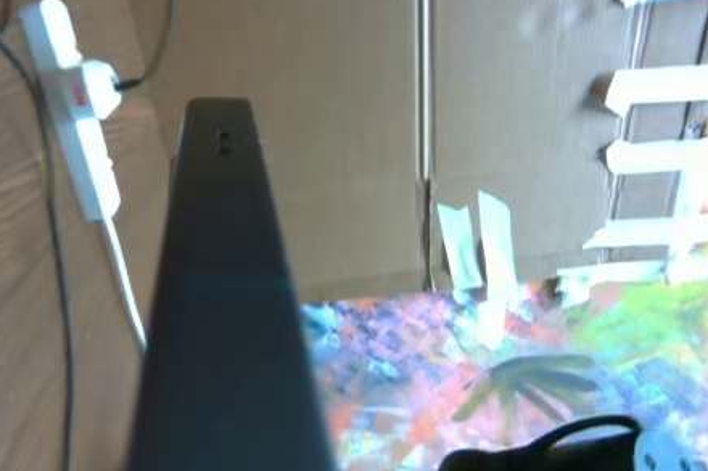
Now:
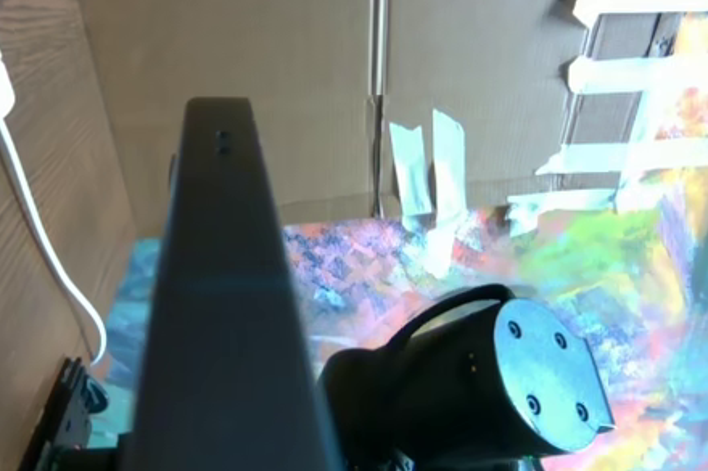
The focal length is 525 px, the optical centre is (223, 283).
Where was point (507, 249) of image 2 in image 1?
[559, 321]
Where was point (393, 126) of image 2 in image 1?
[441, 206]
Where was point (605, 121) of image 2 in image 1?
[648, 198]
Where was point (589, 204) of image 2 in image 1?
[640, 276]
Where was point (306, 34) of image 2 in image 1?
[358, 129]
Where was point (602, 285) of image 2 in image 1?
[662, 355]
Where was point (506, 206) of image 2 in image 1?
[555, 279]
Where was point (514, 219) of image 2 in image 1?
[564, 291]
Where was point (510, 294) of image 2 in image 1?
moved
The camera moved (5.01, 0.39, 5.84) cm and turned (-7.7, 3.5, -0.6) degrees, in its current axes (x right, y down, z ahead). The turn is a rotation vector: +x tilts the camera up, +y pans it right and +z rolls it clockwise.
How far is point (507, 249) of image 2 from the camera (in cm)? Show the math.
Same point in image 1: (559, 321)
Lens distortion: small
Corrected for the turn = (559, 321) rotated by (7.7, -3.5, 0.6) degrees = (515, 253)
Parallax in x = 515 - 507 = 8 px, too small to triangulate
Estimated depth ≈ 98.4 cm
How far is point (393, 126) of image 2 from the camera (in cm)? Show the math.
Same point in image 1: (441, 206)
Lens distortion: small
Corrected for the turn = (441, 206) rotated by (7.7, -3.5, 0.6) degrees = (411, 137)
Parallax in x = 411 - 393 = 18 px
Pixels from centre = 411 - 223 = 188 px
Depth = (focal length × move right - pixels from centre × move ahead) / parallax = (525 × 5.01 - 188 × 5.84) / 18 = (2630.25 - 1097.92) / 18 = 1532.33 / 18 = 85.1 cm
